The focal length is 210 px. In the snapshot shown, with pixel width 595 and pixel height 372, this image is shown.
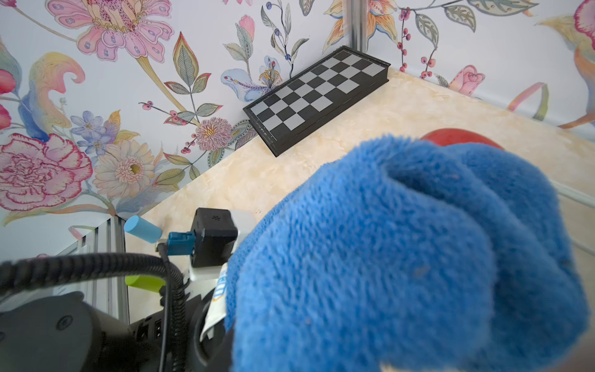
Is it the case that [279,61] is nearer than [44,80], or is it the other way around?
[44,80]

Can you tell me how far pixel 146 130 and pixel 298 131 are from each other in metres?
0.309

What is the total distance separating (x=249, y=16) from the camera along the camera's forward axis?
414 mm

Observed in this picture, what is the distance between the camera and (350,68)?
494 millimetres

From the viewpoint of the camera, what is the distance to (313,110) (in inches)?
17.48

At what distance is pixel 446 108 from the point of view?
15.94 inches

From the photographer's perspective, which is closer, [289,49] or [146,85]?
[146,85]

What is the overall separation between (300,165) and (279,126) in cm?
9.2

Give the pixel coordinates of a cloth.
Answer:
(402, 257)

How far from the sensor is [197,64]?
40.9 cm

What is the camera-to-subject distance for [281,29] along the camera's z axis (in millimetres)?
460

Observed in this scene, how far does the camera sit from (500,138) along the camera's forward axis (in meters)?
0.343

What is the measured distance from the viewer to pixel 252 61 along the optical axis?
1.523 feet

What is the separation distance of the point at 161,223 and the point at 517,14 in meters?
0.702

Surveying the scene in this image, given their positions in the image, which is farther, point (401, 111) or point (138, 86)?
point (401, 111)

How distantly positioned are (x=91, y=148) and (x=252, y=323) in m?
0.496

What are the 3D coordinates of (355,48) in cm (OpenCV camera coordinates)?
(17.8, -32.9, 56.7)

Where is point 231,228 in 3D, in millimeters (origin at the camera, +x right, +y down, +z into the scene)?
(-42, 33, 148)
